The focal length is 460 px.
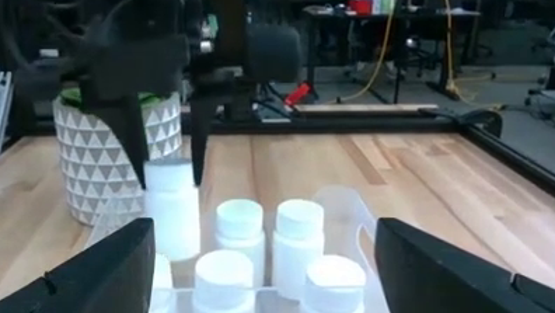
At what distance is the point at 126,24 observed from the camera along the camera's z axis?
0.230 metres

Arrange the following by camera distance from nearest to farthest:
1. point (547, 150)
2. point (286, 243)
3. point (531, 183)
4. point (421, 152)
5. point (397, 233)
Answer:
point (397, 233)
point (286, 243)
point (531, 183)
point (421, 152)
point (547, 150)

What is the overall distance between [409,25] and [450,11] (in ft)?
0.998

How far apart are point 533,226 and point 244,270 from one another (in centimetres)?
36.7

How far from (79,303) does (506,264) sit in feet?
1.442

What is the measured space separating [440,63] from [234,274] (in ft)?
14.361

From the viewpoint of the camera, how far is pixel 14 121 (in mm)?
692

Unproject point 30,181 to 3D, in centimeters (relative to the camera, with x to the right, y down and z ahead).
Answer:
(-31.8, 3.2, 55.8)

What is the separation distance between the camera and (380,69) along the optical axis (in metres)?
3.845

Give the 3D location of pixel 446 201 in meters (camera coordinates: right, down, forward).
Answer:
(0.194, 0.052, 0.549)

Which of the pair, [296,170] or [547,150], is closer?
[296,170]

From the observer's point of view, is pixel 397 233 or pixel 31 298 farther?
pixel 397 233

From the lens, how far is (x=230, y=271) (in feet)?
0.858

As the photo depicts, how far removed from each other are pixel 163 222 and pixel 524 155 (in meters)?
0.546

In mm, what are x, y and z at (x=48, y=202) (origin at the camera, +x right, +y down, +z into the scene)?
(-267, 54, 507)

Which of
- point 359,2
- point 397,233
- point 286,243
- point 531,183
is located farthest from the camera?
point 359,2

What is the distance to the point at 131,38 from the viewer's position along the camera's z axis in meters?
0.234

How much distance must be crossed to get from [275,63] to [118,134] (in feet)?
0.382

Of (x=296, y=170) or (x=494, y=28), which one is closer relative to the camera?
(x=296, y=170)

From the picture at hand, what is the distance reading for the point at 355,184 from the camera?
584 mm

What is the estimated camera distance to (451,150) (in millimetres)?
708

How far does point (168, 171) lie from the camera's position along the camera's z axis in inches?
12.15

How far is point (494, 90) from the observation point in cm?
426.2
